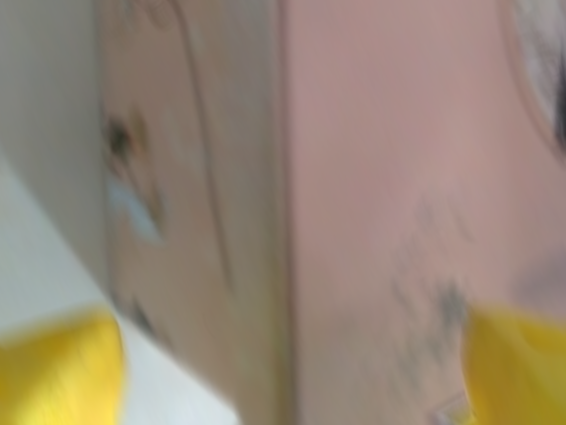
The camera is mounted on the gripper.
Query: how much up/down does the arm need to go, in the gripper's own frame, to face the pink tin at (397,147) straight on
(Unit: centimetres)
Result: up: 2.2 centimeters
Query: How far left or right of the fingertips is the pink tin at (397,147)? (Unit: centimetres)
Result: right: 2.0 centimeters
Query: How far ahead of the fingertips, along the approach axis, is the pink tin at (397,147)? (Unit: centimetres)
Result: 2.7 centimeters
